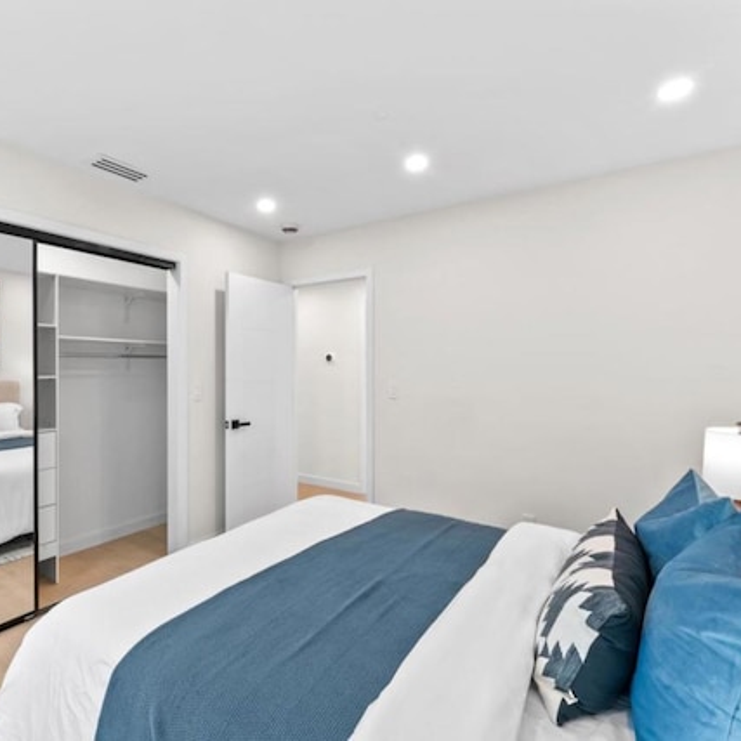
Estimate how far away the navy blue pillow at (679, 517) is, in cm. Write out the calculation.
Edge pixels: (648, 566), (731, 499)
Physical span ≈ 29.2 cm
Span in pixels = √((731 - 648)² + (566 - 499)²) = 107 px
Focal length ≈ 490 px
Distance = focal length × physical span / span in pixels = 490 × 29.2 / 107 = 133.7 cm
